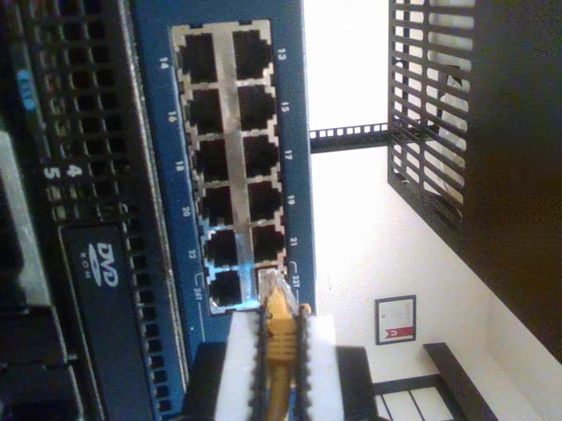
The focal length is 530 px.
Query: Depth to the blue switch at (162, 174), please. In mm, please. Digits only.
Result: 151
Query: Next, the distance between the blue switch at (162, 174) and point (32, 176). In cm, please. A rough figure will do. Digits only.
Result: 3
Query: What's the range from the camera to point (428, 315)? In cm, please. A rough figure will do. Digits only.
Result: 494
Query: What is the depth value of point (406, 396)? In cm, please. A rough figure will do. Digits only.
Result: 495
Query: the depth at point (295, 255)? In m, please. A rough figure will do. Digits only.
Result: 0.17
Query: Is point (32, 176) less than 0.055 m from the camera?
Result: No.
